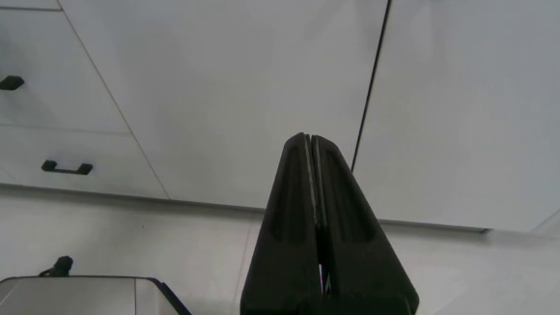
- deeper object, the surface at x=401, y=12 vs the surface at x=507, y=207: the surface at x=507, y=207
- deeper of the surface at x=197, y=194 and the surface at x=84, y=116: the surface at x=197, y=194
- real distance the surface at x=401, y=12 to the surface at x=351, y=120: 173 millimeters
